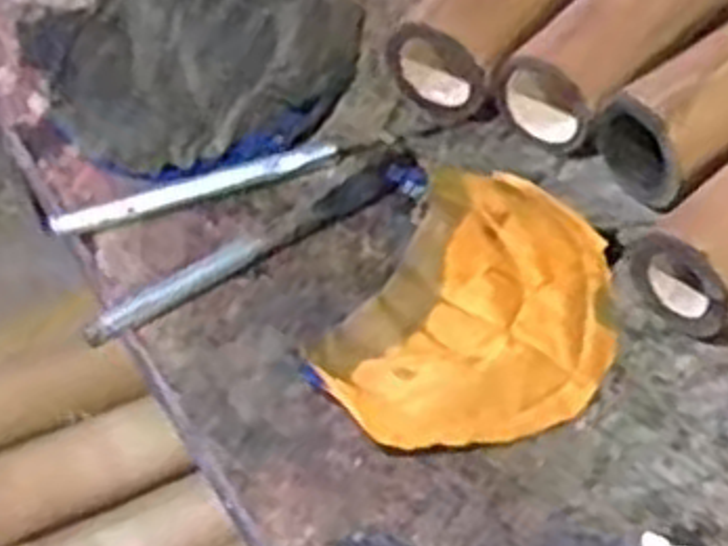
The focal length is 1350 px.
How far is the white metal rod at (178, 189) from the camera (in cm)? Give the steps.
Edges: (49, 231), (341, 149)
True size ≈ 15.4 cm
Size in the image = √((341 - 49)² + (231 - 149)²) = 303 px
Distance = focal length × true size / size in the image = 1350 × 15.4 / 303 = 68.6 cm
